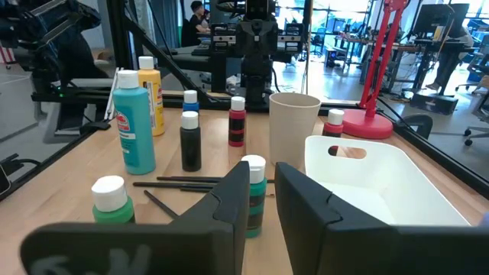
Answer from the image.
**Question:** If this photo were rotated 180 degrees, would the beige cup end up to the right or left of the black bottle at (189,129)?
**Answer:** left

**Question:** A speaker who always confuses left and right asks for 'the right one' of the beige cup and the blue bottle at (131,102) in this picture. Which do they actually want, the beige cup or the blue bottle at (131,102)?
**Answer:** the blue bottle

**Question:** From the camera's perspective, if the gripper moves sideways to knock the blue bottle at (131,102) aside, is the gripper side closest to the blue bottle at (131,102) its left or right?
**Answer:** left

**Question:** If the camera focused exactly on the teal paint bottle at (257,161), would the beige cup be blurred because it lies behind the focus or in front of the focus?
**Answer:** behind the focus

